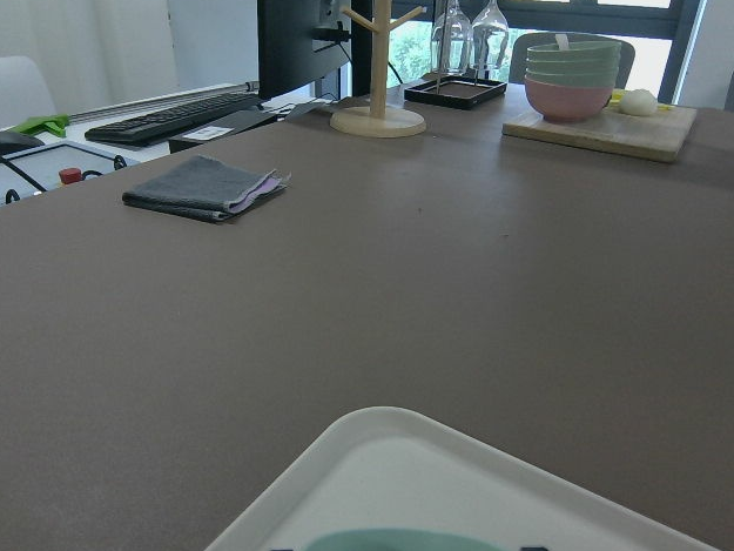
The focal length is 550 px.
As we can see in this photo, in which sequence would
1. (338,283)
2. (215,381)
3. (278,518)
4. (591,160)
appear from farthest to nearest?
(591,160)
(338,283)
(215,381)
(278,518)

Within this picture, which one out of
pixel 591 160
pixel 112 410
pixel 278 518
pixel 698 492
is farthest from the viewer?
pixel 591 160

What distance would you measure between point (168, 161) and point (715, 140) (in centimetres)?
78.9

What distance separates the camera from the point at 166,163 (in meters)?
0.655

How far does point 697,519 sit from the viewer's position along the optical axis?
24.2 cm

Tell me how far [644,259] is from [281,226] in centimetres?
32.1

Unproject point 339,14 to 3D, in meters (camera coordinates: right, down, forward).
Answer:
(-0.052, -0.502, 1.052)

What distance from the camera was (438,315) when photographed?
0.383m

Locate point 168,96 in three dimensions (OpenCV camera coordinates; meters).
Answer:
(-0.491, -0.442, 1.355)

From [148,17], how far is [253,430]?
2.164m

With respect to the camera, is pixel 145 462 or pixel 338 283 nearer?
pixel 145 462

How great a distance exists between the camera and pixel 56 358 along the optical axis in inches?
13.02

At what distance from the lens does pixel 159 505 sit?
0.242 meters

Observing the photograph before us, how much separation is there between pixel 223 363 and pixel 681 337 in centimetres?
30.0

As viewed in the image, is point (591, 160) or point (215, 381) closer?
point (215, 381)

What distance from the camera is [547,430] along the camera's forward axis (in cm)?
28.9

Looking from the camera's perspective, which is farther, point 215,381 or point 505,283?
point 505,283

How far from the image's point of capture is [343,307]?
389 millimetres

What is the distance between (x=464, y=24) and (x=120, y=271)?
0.888 meters

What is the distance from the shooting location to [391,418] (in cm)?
27.7

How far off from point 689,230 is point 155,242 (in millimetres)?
496

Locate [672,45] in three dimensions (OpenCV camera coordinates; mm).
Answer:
(1184, -893, 2109)

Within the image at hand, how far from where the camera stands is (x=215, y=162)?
0.621m
